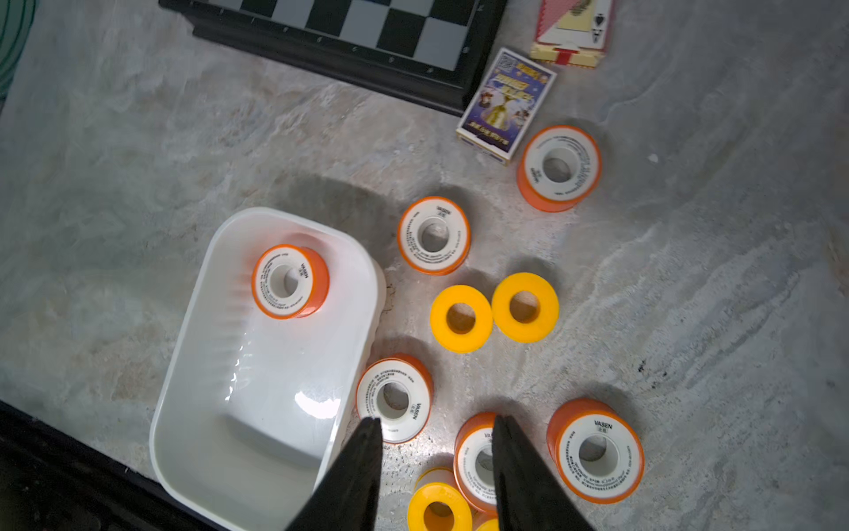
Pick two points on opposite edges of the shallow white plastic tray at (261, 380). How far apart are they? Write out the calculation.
Real span ≈ 16.6 cm
Edges: (175, 345), (353, 400)
Apparent span = sqrt((353 - 175)^2 + (400 - 345)^2) = 186 px
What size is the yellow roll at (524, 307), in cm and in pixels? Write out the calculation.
Real span ≈ 5.8 cm
Edges: (491, 307), (559, 307)
Apparent span = 559 - 491 = 68 px
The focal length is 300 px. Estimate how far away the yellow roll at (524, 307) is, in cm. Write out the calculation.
Depth = focal length * real span / apparent span = 300 * 5.8 / 68 = 25.6 cm
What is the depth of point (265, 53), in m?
0.330
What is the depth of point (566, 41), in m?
0.284
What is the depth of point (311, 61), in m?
0.318
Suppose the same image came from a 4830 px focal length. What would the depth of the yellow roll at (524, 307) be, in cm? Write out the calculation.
Depth = focal length * real span / apparent span = 4830 * 5.8 / 68 = 412.0 cm
